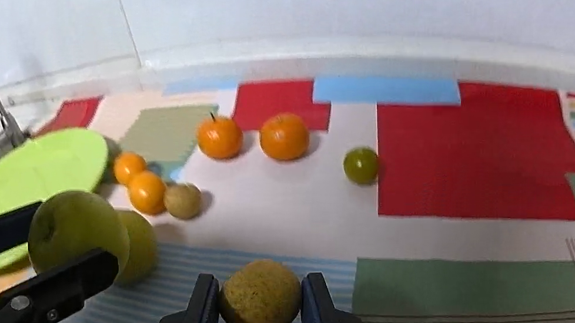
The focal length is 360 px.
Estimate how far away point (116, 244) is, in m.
0.148
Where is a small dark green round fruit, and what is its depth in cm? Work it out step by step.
Pixel: (360, 165)
Endpoints: (360, 147), (360, 184)
Size in pixels = 184 - 147 = 37 px
Actual size ≈ 2.7 cm
Distance from the camera = focal length · actual size / size in pixels = 360 · 2.7 / 37 = 26.3 cm
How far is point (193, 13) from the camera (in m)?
0.390
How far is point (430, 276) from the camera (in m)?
0.200
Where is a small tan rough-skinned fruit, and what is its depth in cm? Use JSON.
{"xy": [258, 300], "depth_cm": 10.5}
